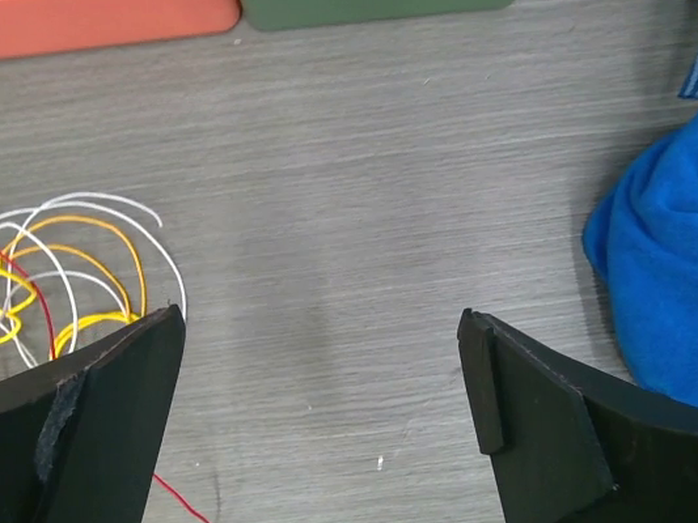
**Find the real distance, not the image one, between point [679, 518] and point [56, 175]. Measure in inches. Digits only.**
13.8

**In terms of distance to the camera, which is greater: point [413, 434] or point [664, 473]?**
point [413, 434]

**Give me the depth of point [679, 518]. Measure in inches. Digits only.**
2.4

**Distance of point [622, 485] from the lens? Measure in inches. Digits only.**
2.8

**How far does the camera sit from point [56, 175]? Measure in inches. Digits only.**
12.5

